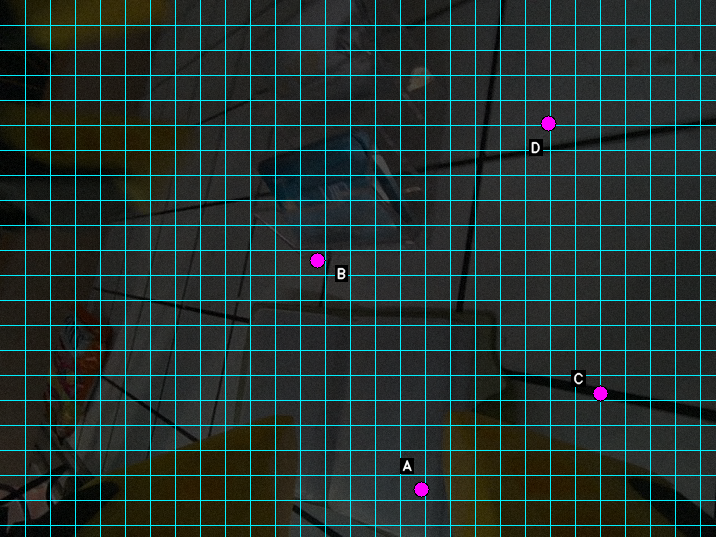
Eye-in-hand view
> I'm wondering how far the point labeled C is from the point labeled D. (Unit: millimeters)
117
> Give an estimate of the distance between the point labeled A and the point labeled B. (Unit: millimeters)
152
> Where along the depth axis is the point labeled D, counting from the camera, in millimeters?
196
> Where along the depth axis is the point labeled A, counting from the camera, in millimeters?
191
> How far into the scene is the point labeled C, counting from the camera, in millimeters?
159
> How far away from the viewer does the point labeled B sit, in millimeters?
290
